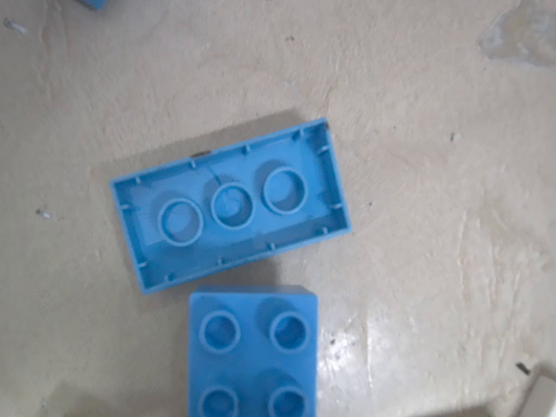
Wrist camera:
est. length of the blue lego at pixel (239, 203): 6.4 centimeters
